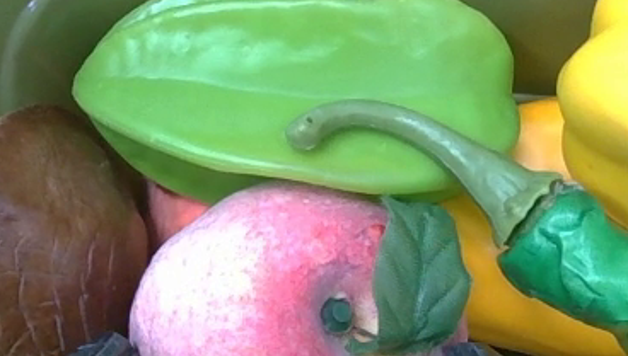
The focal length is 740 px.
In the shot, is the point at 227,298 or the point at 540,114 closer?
the point at 227,298

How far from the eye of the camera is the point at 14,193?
14.7 cm

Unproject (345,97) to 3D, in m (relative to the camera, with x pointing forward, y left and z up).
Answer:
(0.150, -0.006, 0.016)

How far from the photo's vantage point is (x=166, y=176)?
0.165 metres

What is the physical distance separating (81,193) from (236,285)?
5.1 cm

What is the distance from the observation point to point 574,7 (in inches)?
6.44

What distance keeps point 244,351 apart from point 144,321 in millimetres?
22

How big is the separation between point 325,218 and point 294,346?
0.026m

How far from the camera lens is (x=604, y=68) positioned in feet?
0.439

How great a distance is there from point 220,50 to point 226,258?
1.86 inches

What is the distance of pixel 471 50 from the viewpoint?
0.158 m

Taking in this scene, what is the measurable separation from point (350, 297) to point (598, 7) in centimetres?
7.5

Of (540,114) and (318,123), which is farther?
(540,114)

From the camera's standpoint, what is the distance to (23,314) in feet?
0.477

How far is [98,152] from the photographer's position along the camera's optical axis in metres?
0.171

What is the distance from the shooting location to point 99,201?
162 mm

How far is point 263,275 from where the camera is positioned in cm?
12.8

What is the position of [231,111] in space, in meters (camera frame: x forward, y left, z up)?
(0.150, 0.017, 0.013)

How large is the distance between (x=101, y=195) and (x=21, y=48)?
3.6 centimetres

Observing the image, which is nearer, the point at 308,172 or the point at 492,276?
the point at 308,172

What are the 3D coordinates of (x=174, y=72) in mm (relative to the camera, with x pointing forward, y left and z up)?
(156, 29, 22)
